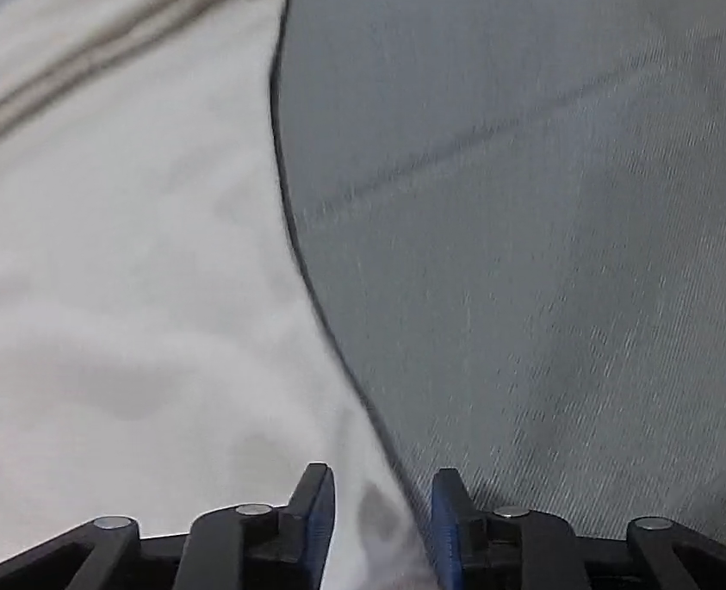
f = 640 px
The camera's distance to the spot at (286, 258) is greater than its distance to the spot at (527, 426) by 5.2 centimetres.
